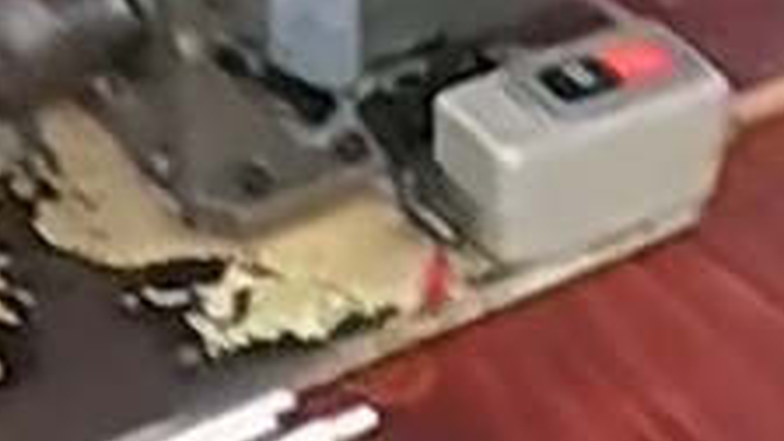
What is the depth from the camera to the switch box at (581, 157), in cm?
65.9
